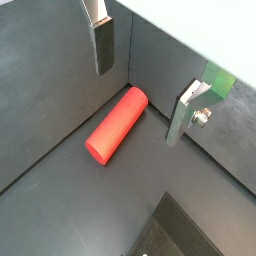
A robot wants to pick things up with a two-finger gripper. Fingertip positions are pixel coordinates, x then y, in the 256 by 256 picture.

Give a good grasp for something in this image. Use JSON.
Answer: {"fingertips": [[97, 122], [132, 144]]}

